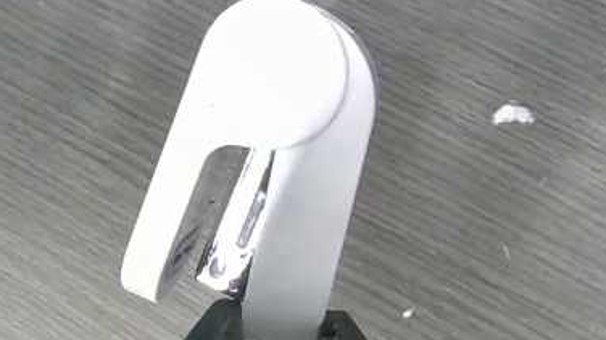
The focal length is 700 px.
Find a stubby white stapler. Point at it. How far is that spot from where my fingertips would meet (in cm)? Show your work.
Where the fingertips would meet: at (281, 323), depth ≈ 14.9 cm
Stubby white stapler: at (279, 97), depth ≈ 11.8 cm
Ahead = object depth - fingertip depth = 11.8 - 14.9 = -3.1 cm
Right of the fingertips ≈ 0.0 cm
Down from the fingertips ≈ -4.2 cm
Straight-line distance = √(ahead² + right² + down²) = √((-3.1)² + 0.0² + (-4.2)²) = 5.2 cm
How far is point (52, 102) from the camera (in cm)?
22.3
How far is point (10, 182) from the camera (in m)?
0.233
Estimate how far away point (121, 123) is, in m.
0.218
